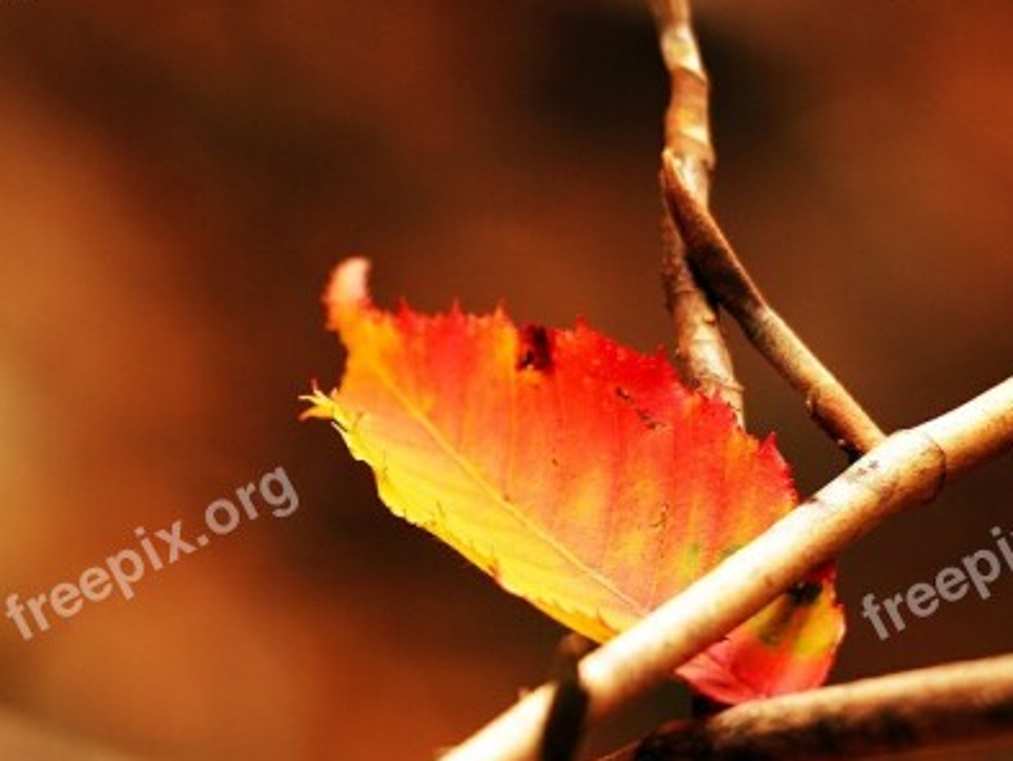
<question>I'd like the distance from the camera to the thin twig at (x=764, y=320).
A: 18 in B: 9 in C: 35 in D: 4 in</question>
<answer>B</answer>
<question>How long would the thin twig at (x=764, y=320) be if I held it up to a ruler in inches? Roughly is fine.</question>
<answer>1 in</answer>
